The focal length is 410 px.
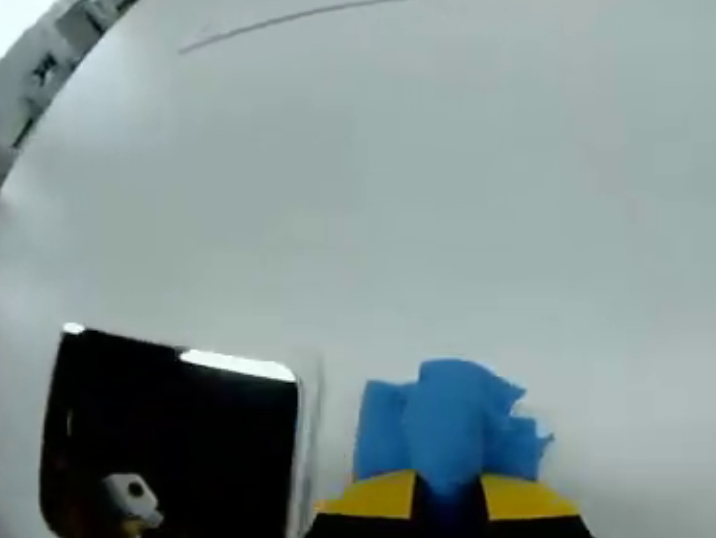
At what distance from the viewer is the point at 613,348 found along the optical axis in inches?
5.54

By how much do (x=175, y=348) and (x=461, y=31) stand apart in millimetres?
285

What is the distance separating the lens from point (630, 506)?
111 millimetres

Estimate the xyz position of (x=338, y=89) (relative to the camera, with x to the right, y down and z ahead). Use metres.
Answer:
(-0.017, -0.125, 0.264)

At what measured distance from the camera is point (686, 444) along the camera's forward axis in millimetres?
112

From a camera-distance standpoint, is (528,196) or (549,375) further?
(528,196)

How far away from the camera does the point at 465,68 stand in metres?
0.238

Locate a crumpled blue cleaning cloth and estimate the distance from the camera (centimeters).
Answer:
[444, 421], 10.5 centimeters

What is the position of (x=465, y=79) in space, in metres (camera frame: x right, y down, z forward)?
(0.064, -0.122, 0.232)

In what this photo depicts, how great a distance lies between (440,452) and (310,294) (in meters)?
0.113

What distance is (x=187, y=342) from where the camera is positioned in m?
0.210

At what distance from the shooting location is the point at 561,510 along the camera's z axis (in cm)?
7.1

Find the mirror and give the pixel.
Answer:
[166,467]

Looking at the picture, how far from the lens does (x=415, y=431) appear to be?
107mm

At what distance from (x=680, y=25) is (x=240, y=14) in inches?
17.92

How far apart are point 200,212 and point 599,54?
289 mm

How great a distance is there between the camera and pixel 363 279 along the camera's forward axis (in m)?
0.191

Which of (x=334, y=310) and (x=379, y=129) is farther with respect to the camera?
(x=379, y=129)
